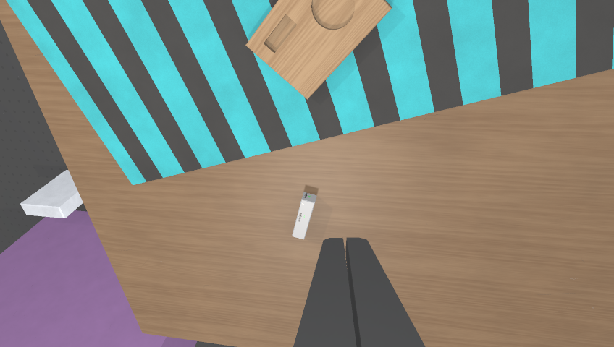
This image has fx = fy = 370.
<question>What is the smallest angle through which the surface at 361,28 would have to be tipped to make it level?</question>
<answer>Around 0°.</answer>
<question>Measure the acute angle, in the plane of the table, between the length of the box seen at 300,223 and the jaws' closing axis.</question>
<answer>Around 77°.</answer>
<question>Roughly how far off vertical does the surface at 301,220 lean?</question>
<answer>Around 90°.</answer>
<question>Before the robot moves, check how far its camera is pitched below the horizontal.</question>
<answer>Around 56°.</answer>
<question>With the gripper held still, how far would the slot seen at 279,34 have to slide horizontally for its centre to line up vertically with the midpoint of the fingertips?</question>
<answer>Around 3 in.</answer>
